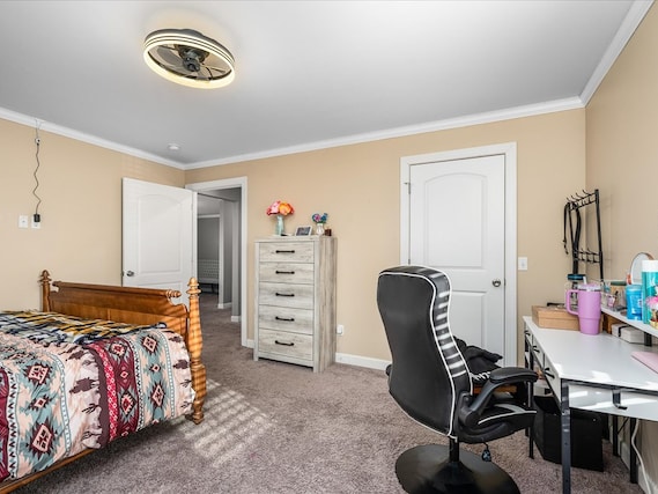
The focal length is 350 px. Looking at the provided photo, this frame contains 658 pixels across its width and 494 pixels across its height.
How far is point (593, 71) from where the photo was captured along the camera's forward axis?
2.33 m

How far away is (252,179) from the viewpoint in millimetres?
4232

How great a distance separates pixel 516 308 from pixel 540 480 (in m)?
1.40

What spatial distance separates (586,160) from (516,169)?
476 millimetres

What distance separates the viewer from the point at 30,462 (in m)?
1.49

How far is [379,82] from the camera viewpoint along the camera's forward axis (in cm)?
248

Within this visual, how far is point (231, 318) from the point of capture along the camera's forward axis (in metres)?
5.98

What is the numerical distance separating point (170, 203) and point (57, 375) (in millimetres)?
2922

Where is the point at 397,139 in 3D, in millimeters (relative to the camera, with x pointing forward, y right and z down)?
(3441, 668, -1058)

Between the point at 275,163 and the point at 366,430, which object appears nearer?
the point at 366,430

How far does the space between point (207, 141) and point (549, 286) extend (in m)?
3.54

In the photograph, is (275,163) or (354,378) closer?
(354,378)

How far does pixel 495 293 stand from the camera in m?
3.01

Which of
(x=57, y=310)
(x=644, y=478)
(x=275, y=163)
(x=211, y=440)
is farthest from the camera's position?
(x=275, y=163)

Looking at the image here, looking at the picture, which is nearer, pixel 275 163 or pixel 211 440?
pixel 211 440

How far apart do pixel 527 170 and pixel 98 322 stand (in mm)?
3514

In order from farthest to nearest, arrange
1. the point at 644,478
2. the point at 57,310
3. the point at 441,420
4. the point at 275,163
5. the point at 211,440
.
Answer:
the point at 275,163 → the point at 57,310 → the point at 211,440 → the point at 644,478 → the point at 441,420

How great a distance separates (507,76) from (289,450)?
280 cm

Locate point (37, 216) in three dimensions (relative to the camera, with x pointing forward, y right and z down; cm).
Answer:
(312, -265, -27)

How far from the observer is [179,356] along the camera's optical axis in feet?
7.22

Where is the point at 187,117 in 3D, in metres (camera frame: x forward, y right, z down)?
(3.09, -1.26, -1.15)

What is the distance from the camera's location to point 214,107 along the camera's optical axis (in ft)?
9.41

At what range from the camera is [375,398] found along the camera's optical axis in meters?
2.78
